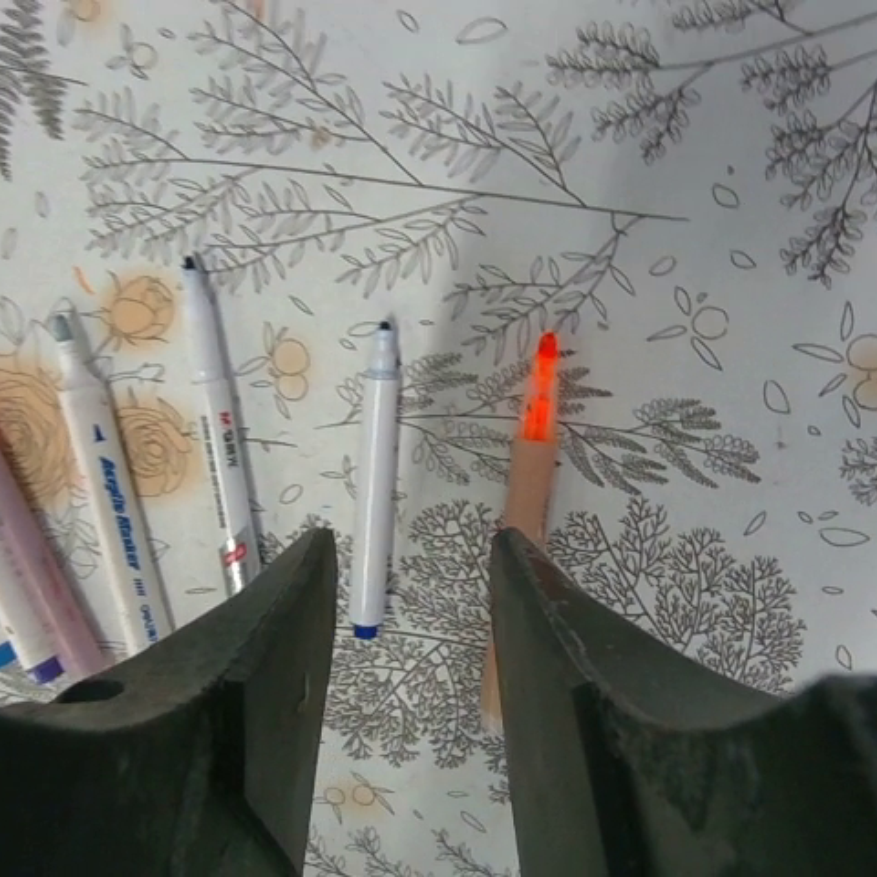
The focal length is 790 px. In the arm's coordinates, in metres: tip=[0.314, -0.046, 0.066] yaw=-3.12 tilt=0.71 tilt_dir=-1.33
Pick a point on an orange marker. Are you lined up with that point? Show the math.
Orange marker: at (534, 448)
Spot straight below the gripper: (456, 475)
Offset right in the image ≈ 0.020 m
Offset up in the image ≈ 0.009 m
Image right, in the arm's axes = (cos(yaw), sin(yaw)) = (cos(-3.12), sin(-3.12)) = (-1.000, -0.022)
Image up, in the arm's axes = (-sin(yaw), cos(yaw)) = (0.022, -1.000)
Move = offset right × image right + offset up × image up = 0.020 × (-1.000, -0.022) + 0.009 × (0.022, -1.000) = (-0.020, -0.009) m
Goal = tip + move = (0.314, -0.046) + (-0.020, -0.009) = (0.294, -0.055) m
Distance to move = √((-0.020)² + (-0.009)²) = 0.022 m
Lined up (within 0.02 m)? 0.022 ≥ 0.02, so no
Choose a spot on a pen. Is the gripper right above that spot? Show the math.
Pen: at (382, 379)
Spot straight below the gripper: (456, 475)
Offset right in the image ≈ -0.017 m
Offset up in the image ≈ 0.026 m
Image right, in the arm's axes = (cos(yaw), sin(yaw)) = (cos(-3.12), sin(-3.12)) = (-1.000, -0.022)
Image up, in the arm's axes = (-sin(yaw), cos(yaw)) = (0.022, -1.000)
Move = offset right × image right + offset up × image up = -0.017 × (-1.000, -0.022) + 0.026 × (0.022, -1.000) = (0.018, -0.026) m
Goal = tip + move = (0.314, -0.046) + (0.018, -0.026) = (0.332, -0.072) m
Distance to move = √(0.018² + (-0.026)²) = 0.032 m
Lined up (within 0.02 m)? 0.032 ≥ 0.02, so no
